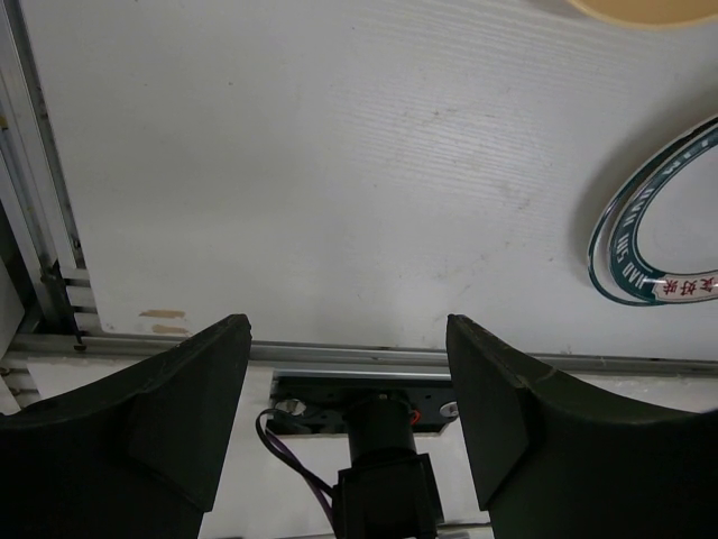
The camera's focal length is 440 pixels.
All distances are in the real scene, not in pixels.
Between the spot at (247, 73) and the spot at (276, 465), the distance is 17.7 inches.
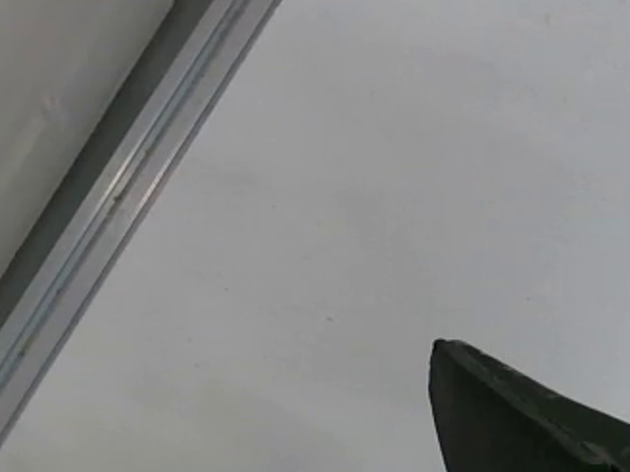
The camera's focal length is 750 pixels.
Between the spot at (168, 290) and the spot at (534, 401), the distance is 7.6 inches.
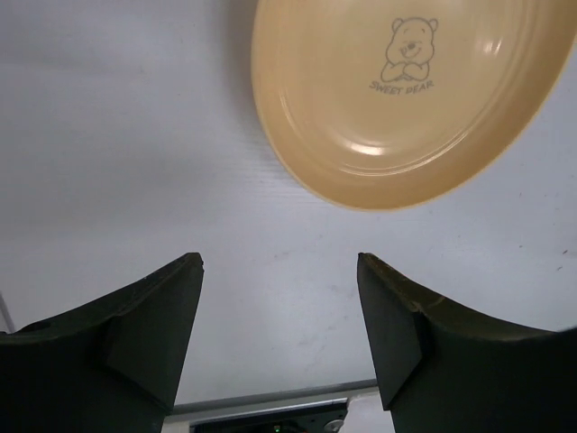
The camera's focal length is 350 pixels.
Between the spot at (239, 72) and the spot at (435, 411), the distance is 7.3 inches.
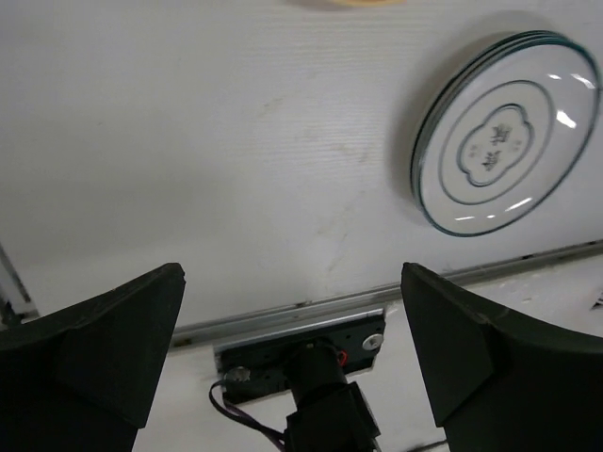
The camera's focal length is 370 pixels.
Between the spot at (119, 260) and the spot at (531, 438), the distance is 11.8 inches.
